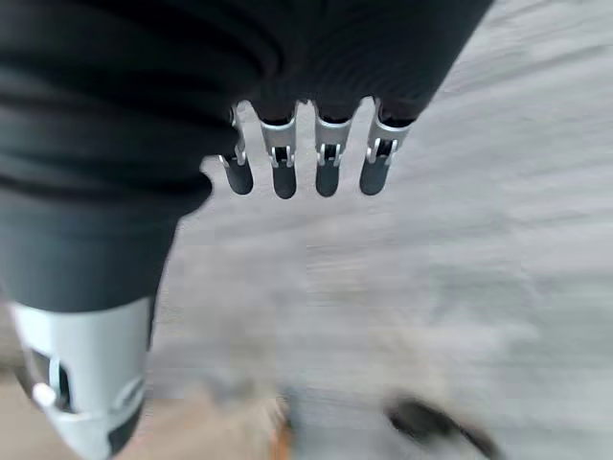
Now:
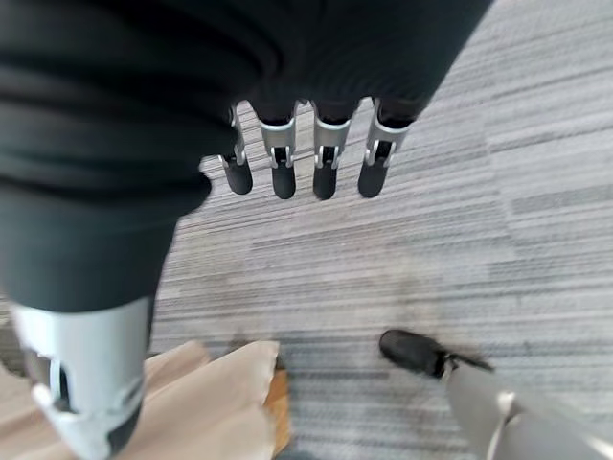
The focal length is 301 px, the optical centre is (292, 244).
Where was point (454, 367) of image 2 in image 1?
[462, 450]
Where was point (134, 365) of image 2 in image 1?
on the gripper
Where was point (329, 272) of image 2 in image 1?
[345, 329]
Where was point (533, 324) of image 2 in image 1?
[549, 415]
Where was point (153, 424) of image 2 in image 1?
out of view
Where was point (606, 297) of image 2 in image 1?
out of view
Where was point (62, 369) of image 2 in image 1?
on the gripper
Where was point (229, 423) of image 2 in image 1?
out of view
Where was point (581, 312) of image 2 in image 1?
[601, 409]
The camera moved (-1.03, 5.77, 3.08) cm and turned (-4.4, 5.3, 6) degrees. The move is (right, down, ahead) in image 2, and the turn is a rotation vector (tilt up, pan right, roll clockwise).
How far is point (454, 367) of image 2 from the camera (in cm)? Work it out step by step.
Same point in image 1: (462, 450)
Lens distortion: small
With the camera's turn undone = (462, 450) rotated by (4.4, -5.3, -6) degrees = (438, 394)
Parallax in y = 394 - 367 = 27 px
Pixels from centre = 394 - 244 = 150 px
Depth = (focal length × move down - pixels from centre × move ahead) / parallax = (301 × 5.77 - 150 × 3.08) / 27 = (1736.77 - 462) / 27 = 1274.77 / 27 = 47.2 cm
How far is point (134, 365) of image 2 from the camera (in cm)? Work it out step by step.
Same point in image 1: it moves with the camera, so can't triangulate
Depth by eye ≈ 7.2 cm
